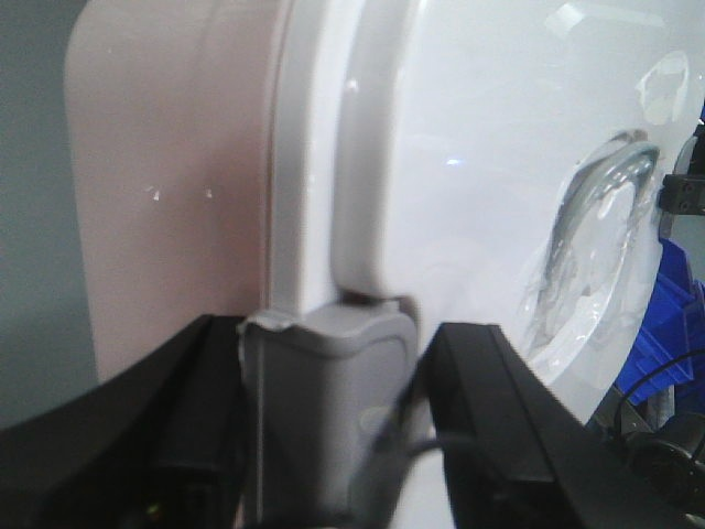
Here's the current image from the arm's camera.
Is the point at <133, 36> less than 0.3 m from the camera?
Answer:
yes
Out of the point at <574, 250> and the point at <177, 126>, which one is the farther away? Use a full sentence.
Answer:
As for the point at <574, 250> and the point at <177, 126>, the farther away is the point at <574, 250>.
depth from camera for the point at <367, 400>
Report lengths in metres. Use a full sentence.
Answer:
In this image, the depth of the point at <367, 400> is roughly 0.097 m.
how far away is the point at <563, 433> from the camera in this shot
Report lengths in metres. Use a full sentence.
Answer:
Measured from the camera, the point at <563, 433> is 0.077 m away.
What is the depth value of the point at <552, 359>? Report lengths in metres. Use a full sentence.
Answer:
From the look of it, the point at <552, 359> is 0.246 m from the camera.
